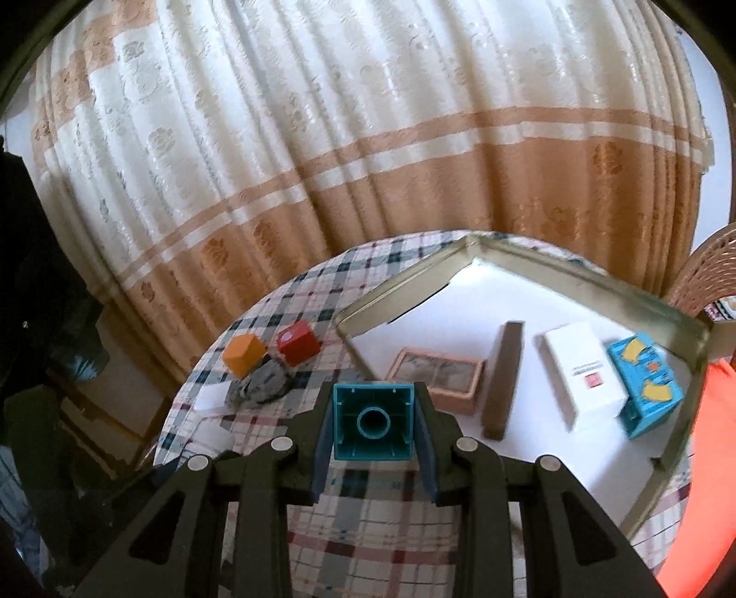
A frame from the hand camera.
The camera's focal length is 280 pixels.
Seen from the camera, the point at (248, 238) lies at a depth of 54cm.
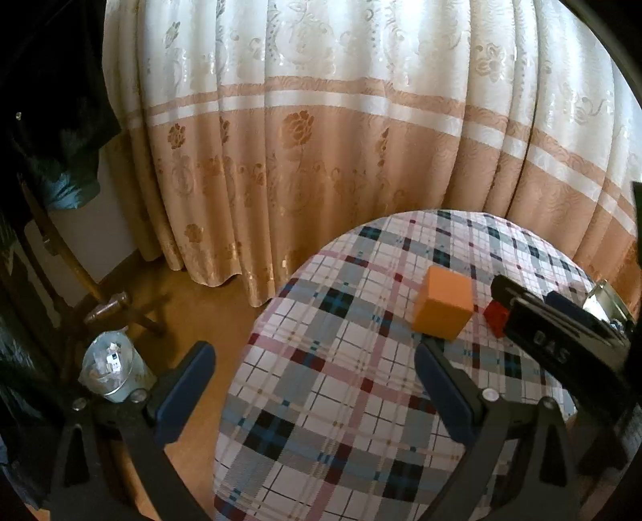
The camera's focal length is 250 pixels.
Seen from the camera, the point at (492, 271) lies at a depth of 23cm.
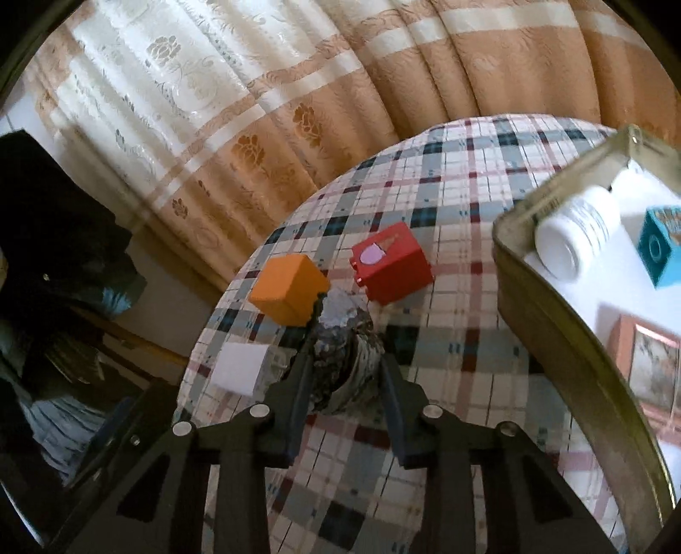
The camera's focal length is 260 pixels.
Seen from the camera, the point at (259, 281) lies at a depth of 19cm.
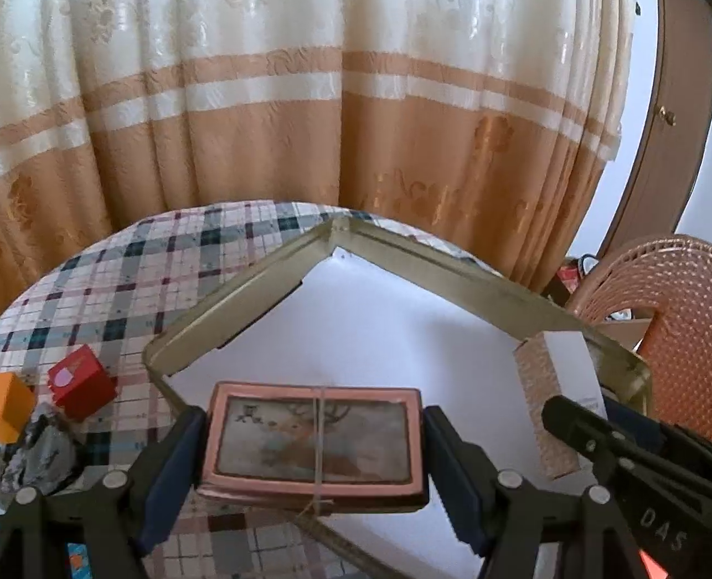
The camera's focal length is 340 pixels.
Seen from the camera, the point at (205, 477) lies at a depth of 8cm.
